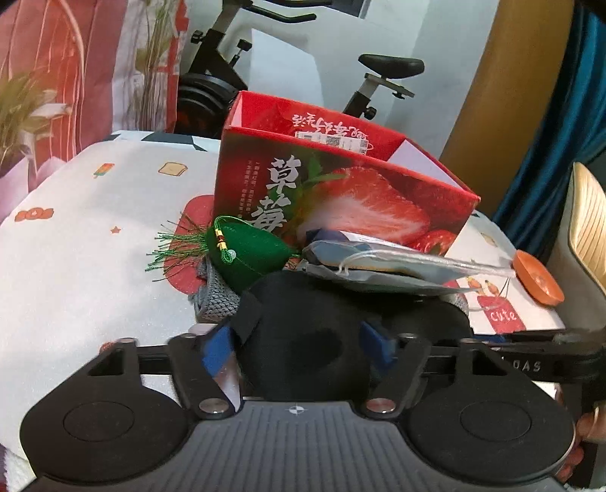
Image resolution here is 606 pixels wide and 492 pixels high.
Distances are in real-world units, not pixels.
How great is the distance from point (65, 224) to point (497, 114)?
3.544 ft

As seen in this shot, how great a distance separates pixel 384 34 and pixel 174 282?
4.500ft

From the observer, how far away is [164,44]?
0.527 m

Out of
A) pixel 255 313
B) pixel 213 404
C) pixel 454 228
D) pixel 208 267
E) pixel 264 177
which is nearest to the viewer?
pixel 213 404

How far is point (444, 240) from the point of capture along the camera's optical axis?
342mm

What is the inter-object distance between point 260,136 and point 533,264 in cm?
64.2

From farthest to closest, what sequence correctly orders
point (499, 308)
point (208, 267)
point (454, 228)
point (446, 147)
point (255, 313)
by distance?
point (446, 147)
point (499, 308)
point (454, 228)
point (208, 267)
point (255, 313)

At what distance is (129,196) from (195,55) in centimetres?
78.5

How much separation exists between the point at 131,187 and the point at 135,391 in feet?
1.196

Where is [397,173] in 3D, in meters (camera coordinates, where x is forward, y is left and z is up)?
(0.269, -0.101, 0.085)

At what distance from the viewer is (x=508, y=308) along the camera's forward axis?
0.369 m

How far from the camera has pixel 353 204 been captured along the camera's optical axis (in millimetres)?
290

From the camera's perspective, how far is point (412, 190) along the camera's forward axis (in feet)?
0.934

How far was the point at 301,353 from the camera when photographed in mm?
145

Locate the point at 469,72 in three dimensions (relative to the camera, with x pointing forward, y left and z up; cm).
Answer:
(66.0, -56.2, 61.2)

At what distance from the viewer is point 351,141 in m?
0.465

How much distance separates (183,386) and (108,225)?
28.9 centimetres

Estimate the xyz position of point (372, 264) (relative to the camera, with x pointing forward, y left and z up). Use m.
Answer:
(0.183, -0.049, -0.005)

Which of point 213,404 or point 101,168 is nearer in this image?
point 213,404

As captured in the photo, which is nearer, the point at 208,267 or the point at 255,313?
the point at 255,313

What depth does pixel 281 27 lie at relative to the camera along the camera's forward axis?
931mm

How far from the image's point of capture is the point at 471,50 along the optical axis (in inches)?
24.82
